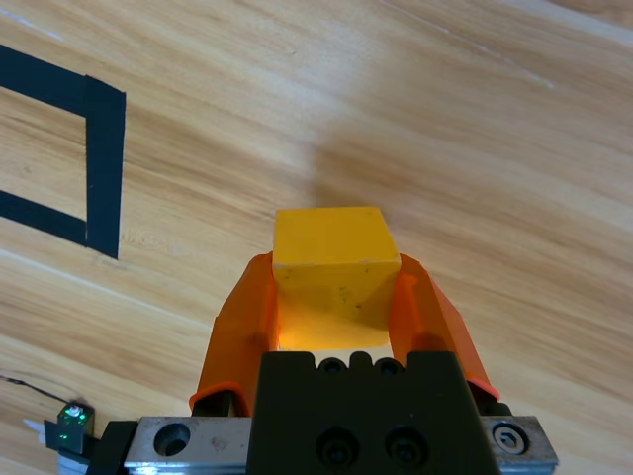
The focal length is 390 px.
Give me the width of the yellow cube seen at x=334, y=262, please. I need it in centimetres. 4.0
How much distance separates the camera from the table seen at x=475, y=148 (centimetres)? 16.3
Which is at a greater distance from the camera, the yellow cube seen at x=334, y=262 or the tape rectangle seen at x=99, y=168? tape rectangle
